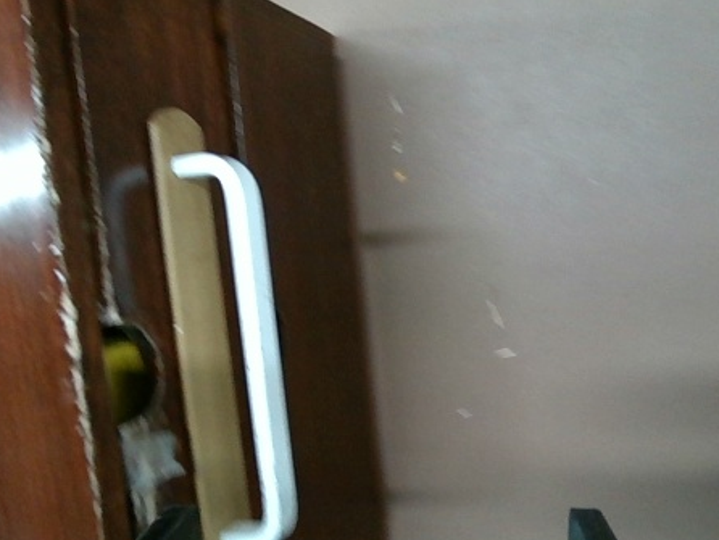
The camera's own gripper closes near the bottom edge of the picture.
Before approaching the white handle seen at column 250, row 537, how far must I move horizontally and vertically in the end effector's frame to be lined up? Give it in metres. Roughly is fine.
left: 0.06 m / down: 0.05 m
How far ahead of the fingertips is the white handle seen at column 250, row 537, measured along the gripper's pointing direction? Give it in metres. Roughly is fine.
about 0.08 m
